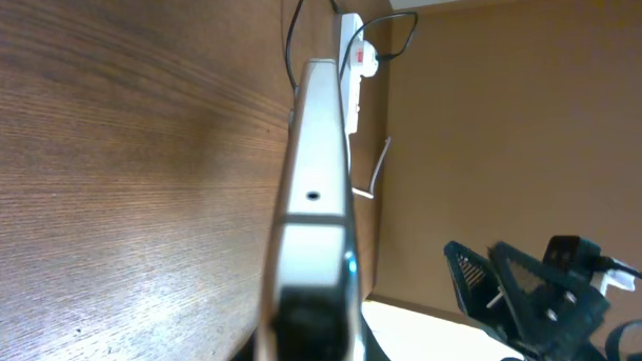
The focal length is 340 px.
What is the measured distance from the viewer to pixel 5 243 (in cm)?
17.6

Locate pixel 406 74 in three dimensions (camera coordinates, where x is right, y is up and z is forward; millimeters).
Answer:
(242, 299, 961)

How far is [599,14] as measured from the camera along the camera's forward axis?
2.555 ft

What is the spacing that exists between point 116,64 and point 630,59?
988 mm

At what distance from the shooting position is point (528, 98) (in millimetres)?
822

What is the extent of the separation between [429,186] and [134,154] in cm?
79.0

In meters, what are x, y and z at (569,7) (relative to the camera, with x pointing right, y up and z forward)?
(0.595, 0.412, 0.806)

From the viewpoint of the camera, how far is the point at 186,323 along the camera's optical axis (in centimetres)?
30.0

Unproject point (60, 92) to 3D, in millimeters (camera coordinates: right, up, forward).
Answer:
(-150, 51, 194)

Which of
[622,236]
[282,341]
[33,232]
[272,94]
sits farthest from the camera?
[622,236]

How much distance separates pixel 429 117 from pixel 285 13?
60.4 centimetres

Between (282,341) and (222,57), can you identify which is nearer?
(282,341)

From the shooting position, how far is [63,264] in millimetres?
203

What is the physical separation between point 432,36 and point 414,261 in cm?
62.1

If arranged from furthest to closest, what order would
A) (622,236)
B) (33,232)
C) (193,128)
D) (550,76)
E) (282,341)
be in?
(550,76) → (622,236) → (193,128) → (33,232) → (282,341)

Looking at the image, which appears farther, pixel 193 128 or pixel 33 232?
pixel 193 128

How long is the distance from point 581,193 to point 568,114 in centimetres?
18.4

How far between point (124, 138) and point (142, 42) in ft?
0.229

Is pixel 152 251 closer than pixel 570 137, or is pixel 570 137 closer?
pixel 152 251

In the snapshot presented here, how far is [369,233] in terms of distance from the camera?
862 mm

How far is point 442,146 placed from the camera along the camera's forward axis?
89.9cm

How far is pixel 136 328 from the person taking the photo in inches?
9.93

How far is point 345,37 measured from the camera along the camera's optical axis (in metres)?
0.595
